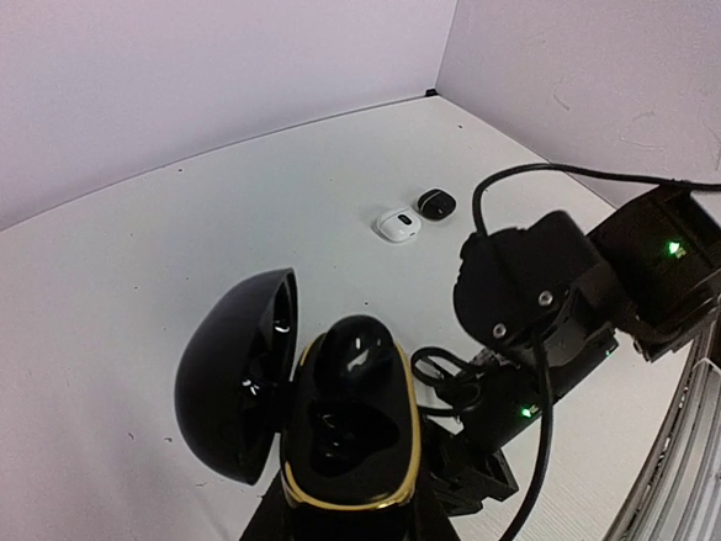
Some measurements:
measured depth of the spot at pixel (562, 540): 29 cm
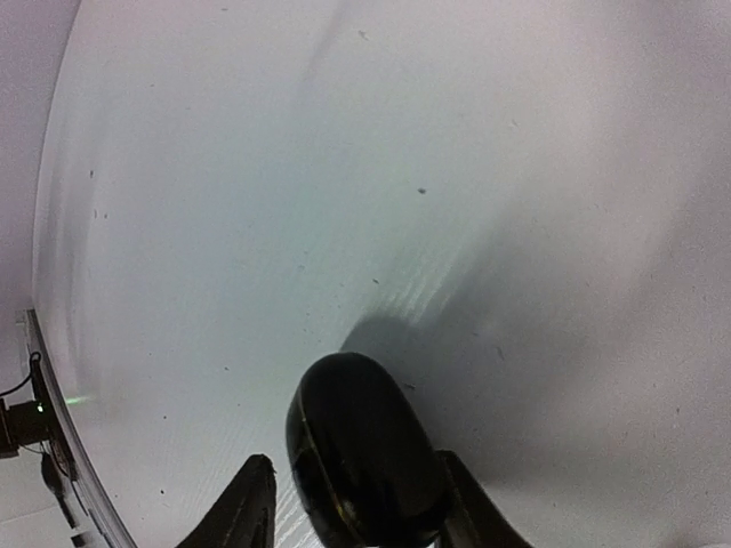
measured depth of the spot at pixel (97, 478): 35 cm
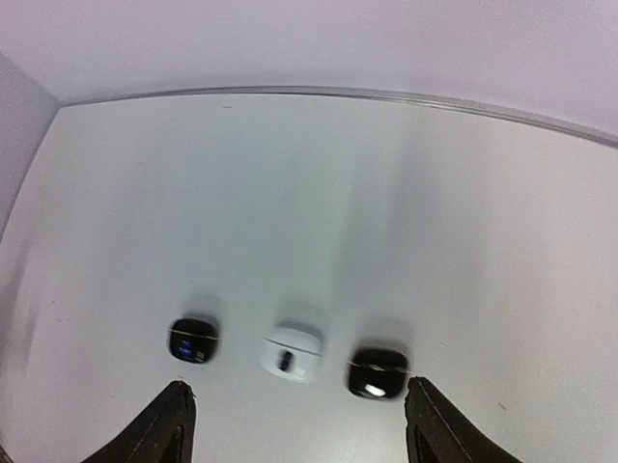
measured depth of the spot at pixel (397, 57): 33 cm
